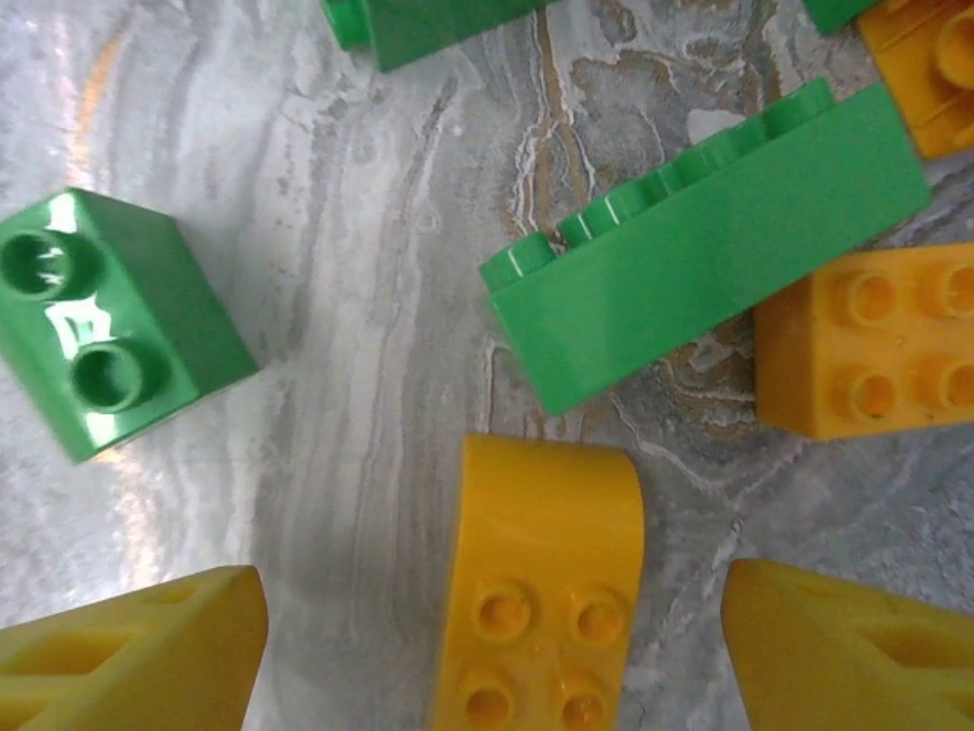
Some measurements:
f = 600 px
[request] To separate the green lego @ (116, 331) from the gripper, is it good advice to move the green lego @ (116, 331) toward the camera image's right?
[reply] No
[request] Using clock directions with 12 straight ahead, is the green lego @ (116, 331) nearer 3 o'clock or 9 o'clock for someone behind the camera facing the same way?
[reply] 9 o'clock
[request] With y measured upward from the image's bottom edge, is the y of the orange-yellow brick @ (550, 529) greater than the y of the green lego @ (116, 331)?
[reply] No
